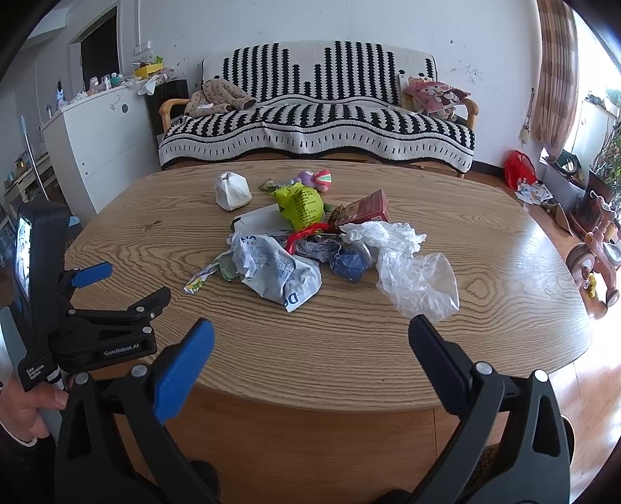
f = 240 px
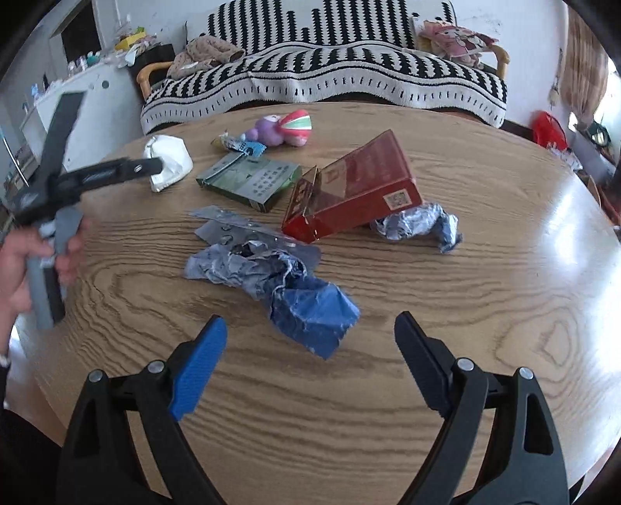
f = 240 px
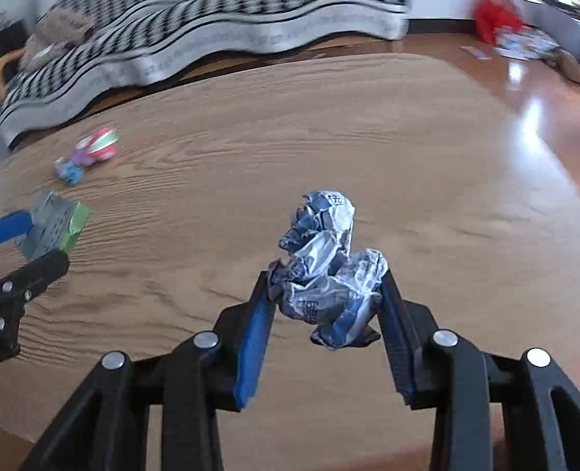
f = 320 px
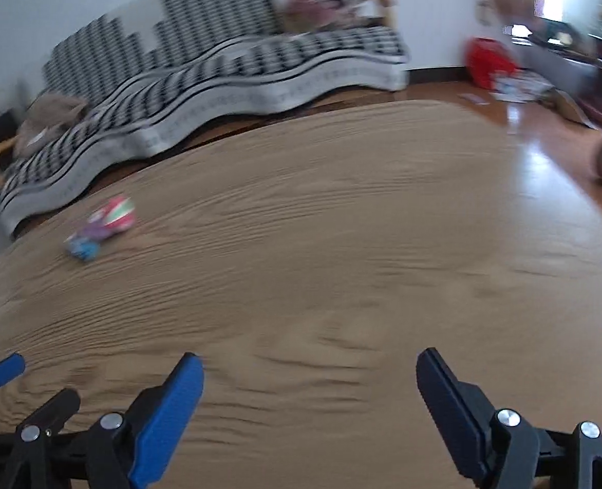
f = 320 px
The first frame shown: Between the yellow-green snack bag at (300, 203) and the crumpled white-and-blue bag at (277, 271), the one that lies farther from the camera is the yellow-green snack bag.
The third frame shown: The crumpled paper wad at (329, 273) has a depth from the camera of 4.2 inches.
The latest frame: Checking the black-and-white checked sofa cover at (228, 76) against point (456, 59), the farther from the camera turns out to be point (456, 59).
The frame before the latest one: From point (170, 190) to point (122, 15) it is 52.7 inches.
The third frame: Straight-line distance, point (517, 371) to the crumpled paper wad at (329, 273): 2.7 inches.
